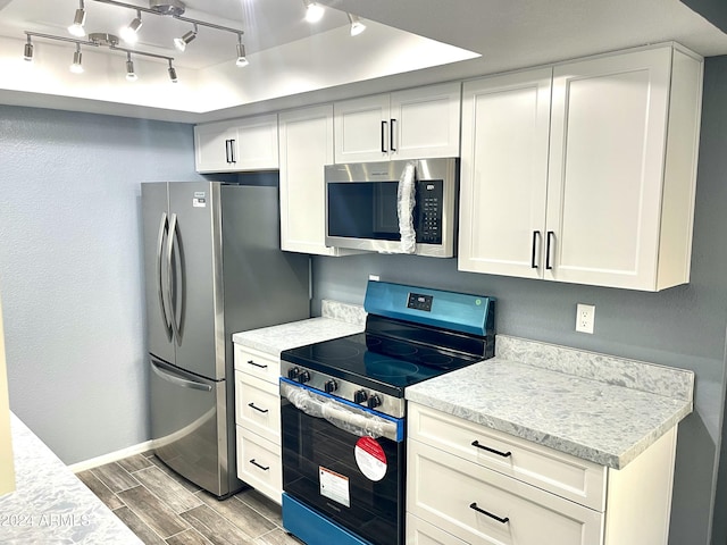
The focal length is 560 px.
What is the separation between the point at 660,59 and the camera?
5.82 feet

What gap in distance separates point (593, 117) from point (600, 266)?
0.52 m

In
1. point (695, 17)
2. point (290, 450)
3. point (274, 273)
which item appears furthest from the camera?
point (274, 273)

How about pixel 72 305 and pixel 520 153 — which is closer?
pixel 520 153

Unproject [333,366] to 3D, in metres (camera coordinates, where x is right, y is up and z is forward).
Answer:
(-0.13, -0.41, 2.45)

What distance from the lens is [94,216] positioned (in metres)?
3.37

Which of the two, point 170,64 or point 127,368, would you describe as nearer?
point 170,64

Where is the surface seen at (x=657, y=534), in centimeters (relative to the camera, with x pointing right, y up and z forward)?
(108, -96, 206)

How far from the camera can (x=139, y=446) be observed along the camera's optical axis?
3695 mm

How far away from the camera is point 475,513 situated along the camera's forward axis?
2020 millimetres

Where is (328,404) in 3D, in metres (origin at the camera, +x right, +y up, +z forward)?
(-0.15, -0.58, 2.46)

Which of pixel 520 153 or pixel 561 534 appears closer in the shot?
pixel 561 534

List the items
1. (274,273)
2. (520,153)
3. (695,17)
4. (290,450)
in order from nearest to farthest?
1. (695,17)
2. (520,153)
3. (290,450)
4. (274,273)

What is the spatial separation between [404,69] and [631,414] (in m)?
1.51

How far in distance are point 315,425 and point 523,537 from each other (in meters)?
1.03

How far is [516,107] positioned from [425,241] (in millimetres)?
653

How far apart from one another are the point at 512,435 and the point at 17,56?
2793 millimetres

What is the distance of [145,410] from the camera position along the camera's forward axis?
371 cm

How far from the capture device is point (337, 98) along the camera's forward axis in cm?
273

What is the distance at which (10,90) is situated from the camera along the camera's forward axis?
2664 mm

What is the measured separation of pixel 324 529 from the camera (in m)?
2.56

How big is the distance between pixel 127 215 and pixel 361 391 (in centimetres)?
207

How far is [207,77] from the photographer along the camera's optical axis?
3.28m
